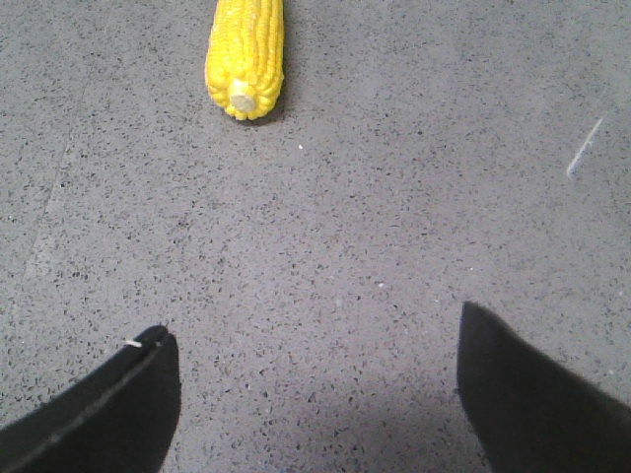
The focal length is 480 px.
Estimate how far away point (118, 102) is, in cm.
34.5
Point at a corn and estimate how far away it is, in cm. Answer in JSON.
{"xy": [244, 58], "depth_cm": 30.5}
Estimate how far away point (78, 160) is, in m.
0.32
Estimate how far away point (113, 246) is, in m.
0.28
